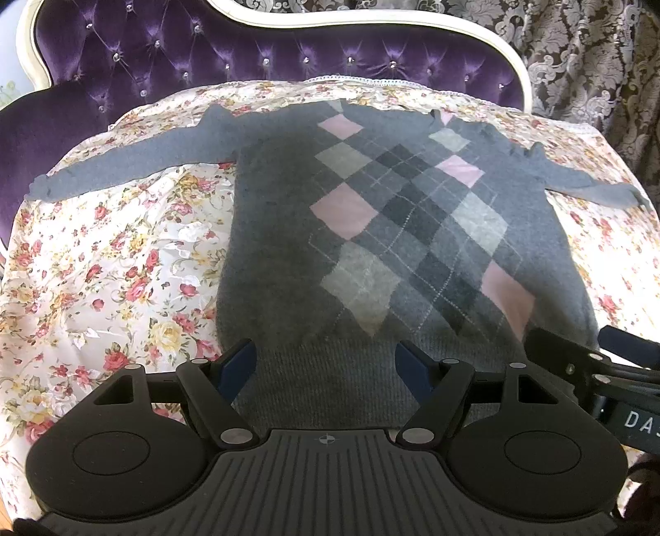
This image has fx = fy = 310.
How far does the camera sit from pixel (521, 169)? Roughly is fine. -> approx. 37 cm
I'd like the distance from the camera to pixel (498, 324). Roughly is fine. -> approx. 21 cm
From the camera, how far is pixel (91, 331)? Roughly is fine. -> approx. 21 cm
